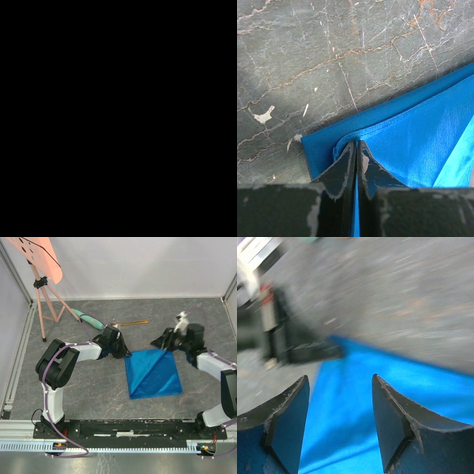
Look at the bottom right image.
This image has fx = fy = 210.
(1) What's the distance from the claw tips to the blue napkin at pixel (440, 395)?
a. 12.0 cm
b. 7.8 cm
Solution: a.
